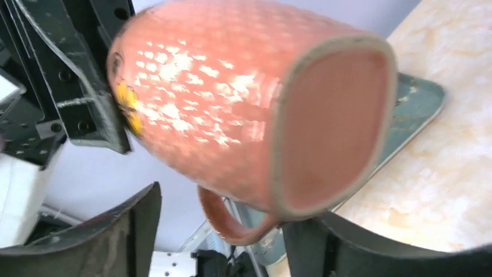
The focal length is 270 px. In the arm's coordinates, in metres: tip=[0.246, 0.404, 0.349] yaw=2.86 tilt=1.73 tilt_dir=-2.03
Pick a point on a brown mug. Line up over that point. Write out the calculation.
Brown mug: pixel (253, 84)
Where the gripper would land: (220, 189)
Offset right in the picture ≈ 0.065 m
Offset up in the picture ≈ -0.050 m (measured in the arm's xy plane; from this camera angle, the point appears above the landing spot)
Picture right, in the arm's axes = (cos(yaw), sin(yaw)) = (cos(2.86), sin(2.86)) = (-0.961, 0.278)
Picture up, in the arm's axes = (-sin(yaw), cos(yaw)) = (-0.278, -0.961)
Move = offset right × picture right + offset up × picture up = 0.065 × (-0.961, 0.278) + (-0.050) × (-0.278, -0.961) = (-0.049, 0.066) m
New position = tip + move = (0.246, 0.404) + (-0.049, 0.066) = (0.197, 0.470) m
Length of the move = √((-0.049)² + 0.066²) = 0.082 m
Lined up already (within 0.02 m)? 0.082 ≥ 0.02, so no
